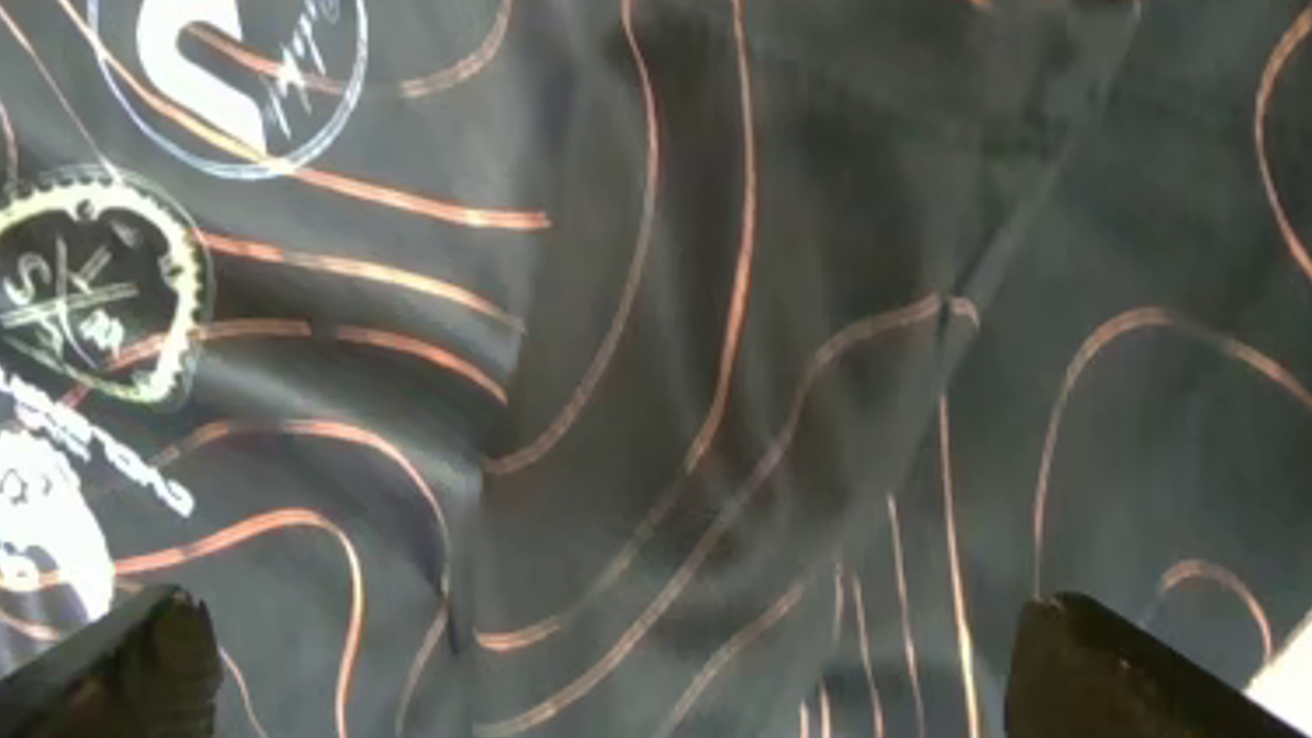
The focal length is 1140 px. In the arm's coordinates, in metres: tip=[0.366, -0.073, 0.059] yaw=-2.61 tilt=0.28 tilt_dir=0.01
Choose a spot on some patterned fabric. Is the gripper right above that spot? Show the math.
Patterned fabric: pixel (428, 131)
Where the gripper would land: (730, 357)
Error right in the picture ~ -0.043 m
Error up in the picture ~ 0.029 m
Picture right, in the arm's axes = (cos(yaw), sin(yaw)) = (cos(-2.61), sin(-2.61)) = (-0.862, -0.507)
Picture up, in the arm's axes = (-sin(yaw), cos(yaw)) = (0.507, -0.862)
Move = error right * picture right + error up * picture up = -0.043 * (-0.862, -0.507) + 0.029 * (0.507, -0.862) = (0.052, -0.003) m
Target = tip + move = (0.366, -0.073) + (0.052, -0.003) = (0.418, -0.076) m
Length of the move = sqrt(0.052**2 + (-0.003)**2) = 0.052 m
Lined up (within 0.02 m)? 0.052 >= 0.02, so no
